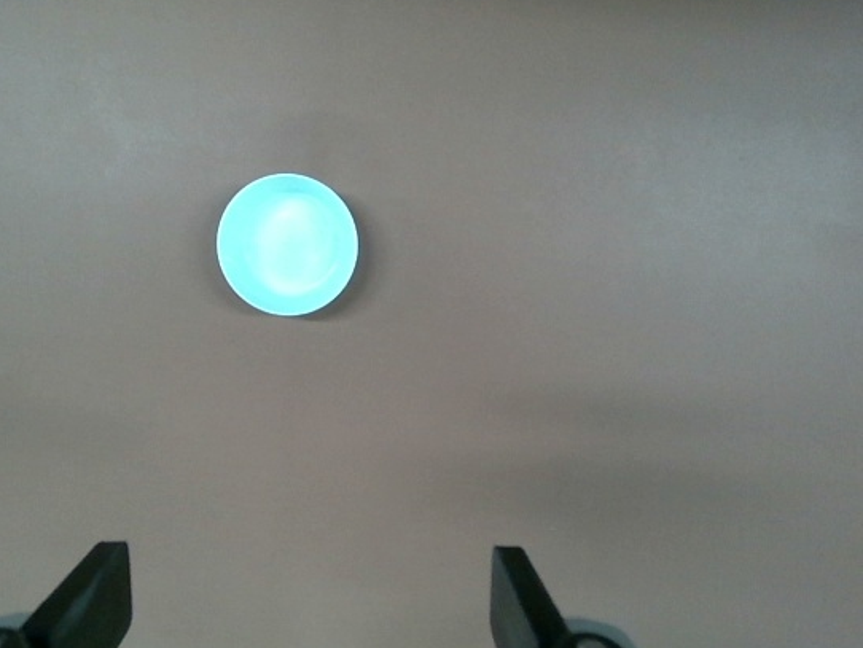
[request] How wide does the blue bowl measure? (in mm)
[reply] 123
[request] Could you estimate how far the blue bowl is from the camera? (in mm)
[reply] 560
